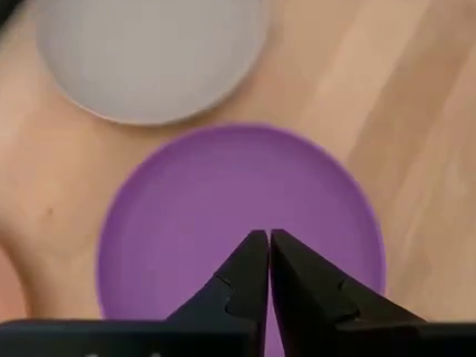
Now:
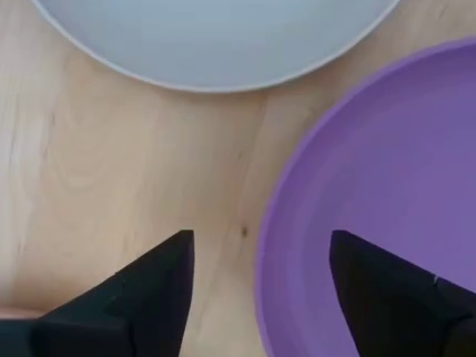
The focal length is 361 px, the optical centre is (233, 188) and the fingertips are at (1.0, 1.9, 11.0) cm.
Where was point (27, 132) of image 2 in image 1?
[10, 124]
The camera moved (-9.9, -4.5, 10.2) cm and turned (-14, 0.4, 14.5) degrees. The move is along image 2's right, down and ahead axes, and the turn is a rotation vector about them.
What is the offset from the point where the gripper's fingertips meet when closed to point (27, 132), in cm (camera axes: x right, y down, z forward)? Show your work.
Same point in image 1: (10, 124)
Lens distortion: small
Corrected for the turn = (10, 124) rotated by (14, -0.4, -14.5) degrees = (-27, 92)
Parallax in x = -27 - 27 = -54 px
Pixels from centre = -27 - 233 = -260 px
Depth = (focal length × move right - pixels from centre × move ahead) / parallax = (361 × (-9.9) - (-260) × 10.2) / (-54) = (-3573.9 - (-2652)) / (-54) = -921.9 / (-54) = 17.1 cm
Right of the camera = (x - centre x) × depth / focal length = (27 - 233) × 17.1 / 361 = -9.8 cm
Down from the camera = (y - centre y) × depth / focal length = (132 - 188) × 17.1 / 361 = -2.7 cm
Offset = (right, down, depth) - fingertips = (-9.8, -2.7, 17.1) - (1.0, 1.9, 11.0) = (-10.8, -4.6, 6.1) cm
Between the fingers? no
